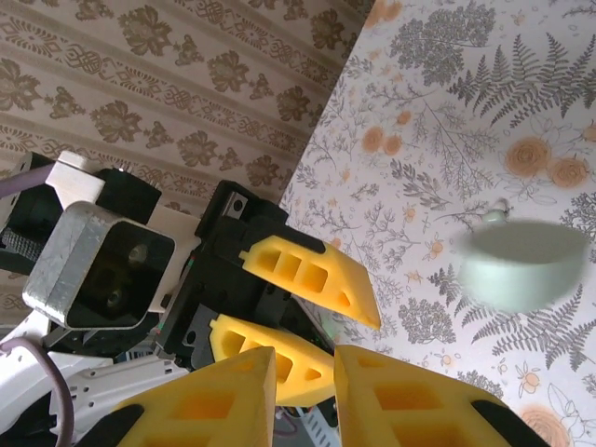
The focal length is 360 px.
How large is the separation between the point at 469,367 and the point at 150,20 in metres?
0.607

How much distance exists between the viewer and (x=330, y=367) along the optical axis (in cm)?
14.1

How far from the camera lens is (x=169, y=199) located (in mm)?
665

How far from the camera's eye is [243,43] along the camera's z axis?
23.48 inches

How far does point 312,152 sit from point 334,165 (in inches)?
2.84

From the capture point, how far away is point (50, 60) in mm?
489

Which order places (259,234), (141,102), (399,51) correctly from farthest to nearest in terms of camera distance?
(141,102) > (399,51) > (259,234)

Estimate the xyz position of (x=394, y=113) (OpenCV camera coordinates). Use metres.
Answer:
(0.131, -0.154, 0.509)

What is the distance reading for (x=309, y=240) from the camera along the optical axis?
15.8 centimetres

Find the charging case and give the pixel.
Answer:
[521,265]

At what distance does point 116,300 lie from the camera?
5.38 inches

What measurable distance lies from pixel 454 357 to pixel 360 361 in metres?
0.350

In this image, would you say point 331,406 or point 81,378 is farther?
point 331,406

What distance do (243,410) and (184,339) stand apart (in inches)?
4.84

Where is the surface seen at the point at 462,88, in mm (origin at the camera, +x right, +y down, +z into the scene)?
(193, -160, 431)

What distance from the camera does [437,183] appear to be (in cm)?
43.5

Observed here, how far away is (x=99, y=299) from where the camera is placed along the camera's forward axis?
0.423 ft

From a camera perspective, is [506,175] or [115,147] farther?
[115,147]
